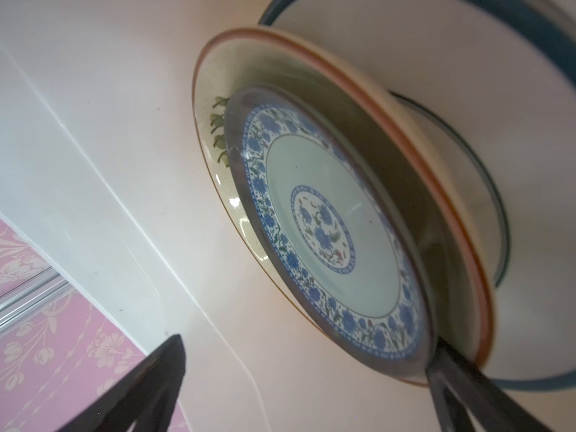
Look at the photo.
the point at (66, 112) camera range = 131mm
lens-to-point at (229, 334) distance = 211mm
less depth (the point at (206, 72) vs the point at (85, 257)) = The point at (206, 72)
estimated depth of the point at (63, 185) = 147mm
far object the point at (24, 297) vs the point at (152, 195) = The point at (24, 297)
